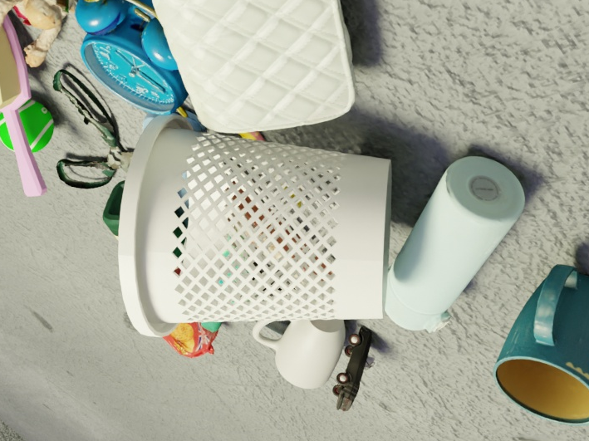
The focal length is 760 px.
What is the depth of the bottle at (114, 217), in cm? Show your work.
Edges: (106, 201), (181, 233)
True size across the line of sight ≈ 9.3 cm
Size in the image = √((181 − 106)² + (233 − 201)²) = 82 px
Depth = focal length × true size / size in the image = 760 × 9.3 / 82 = 86.2 cm
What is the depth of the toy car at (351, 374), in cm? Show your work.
Edges: (365, 326), (339, 409)
True size across the line of sight ≈ 10.0 cm
Size in the image = √((365 − 339)² + (409 − 326)²) = 87 px
Depth = focal length × true size / size in the image = 760 × 10.0 / 87 = 87.4 cm
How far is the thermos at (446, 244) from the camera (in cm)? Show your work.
Edges: (503, 164), (393, 321)
True size across the line of sight ≈ 16.7 cm
Size in the image = √((503 − 393)² + (321 − 164)²) = 192 px
Depth = focal length × true size / size in the image = 760 × 16.7 / 192 = 66.1 cm
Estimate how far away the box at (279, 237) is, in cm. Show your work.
Edges: (268, 181), (268, 284)
True size across the line of sight ≈ 11.0 cm
Size in the image = 284 − 181 = 103 px
Depth = focal length × true size / size in the image = 760 × 11.0 / 103 = 81.2 cm
